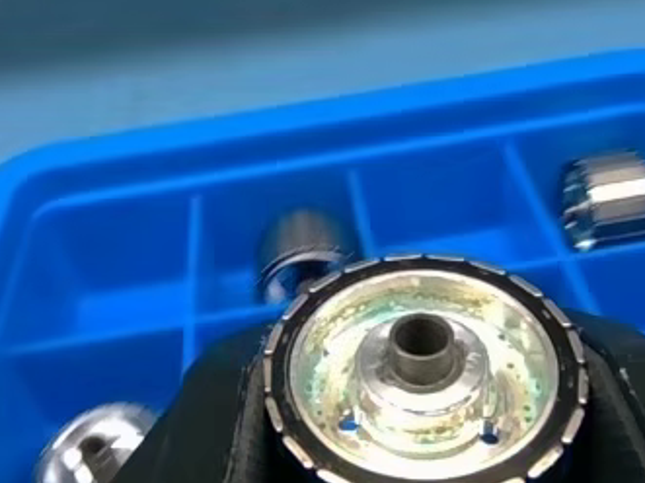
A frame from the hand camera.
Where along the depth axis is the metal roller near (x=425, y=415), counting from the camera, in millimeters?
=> 84 millimeters
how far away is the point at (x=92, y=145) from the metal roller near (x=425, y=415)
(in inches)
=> 7.2 inches
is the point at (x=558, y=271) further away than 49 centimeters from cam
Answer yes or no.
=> no
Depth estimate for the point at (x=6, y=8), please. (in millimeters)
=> 457 millimeters
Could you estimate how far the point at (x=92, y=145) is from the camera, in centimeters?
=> 24.0 centimeters
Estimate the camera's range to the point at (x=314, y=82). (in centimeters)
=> 35.7 centimeters
